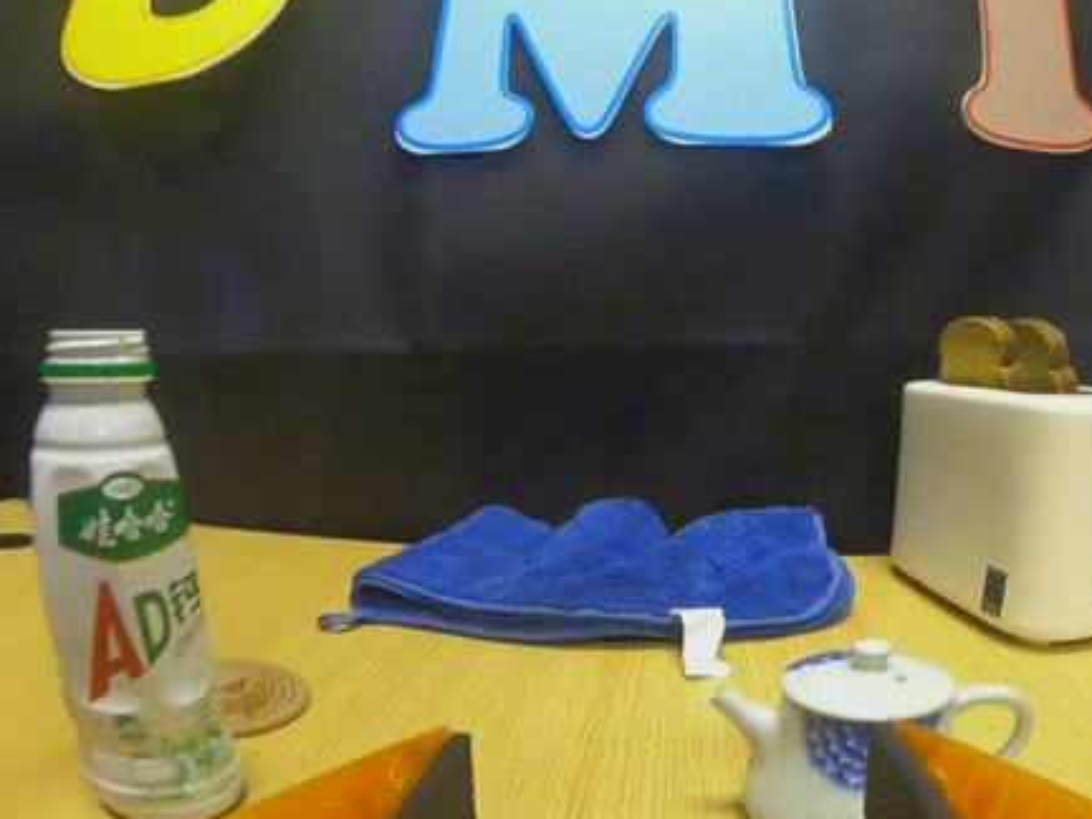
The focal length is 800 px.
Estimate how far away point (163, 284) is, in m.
0.624
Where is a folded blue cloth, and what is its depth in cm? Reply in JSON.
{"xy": [607, 572], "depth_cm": 46.6}
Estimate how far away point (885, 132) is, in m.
0.623
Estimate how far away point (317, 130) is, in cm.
61.8
